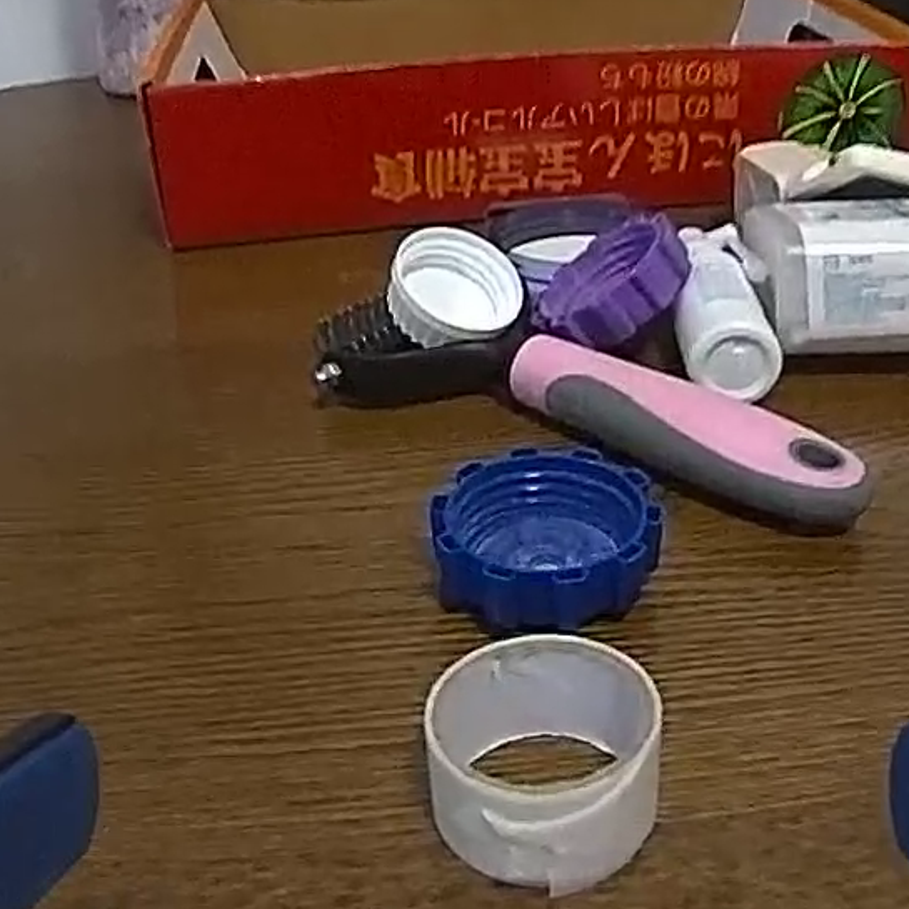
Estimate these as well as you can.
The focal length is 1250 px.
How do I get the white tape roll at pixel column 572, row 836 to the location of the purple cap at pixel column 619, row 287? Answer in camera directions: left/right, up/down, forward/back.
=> 0.9 in right, 4.4 in up, 6.4 in forward
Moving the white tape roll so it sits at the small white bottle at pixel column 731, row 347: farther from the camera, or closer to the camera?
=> farther
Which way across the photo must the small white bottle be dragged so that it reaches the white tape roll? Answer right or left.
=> left
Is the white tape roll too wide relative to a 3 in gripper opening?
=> nope
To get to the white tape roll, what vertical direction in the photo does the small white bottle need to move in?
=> down
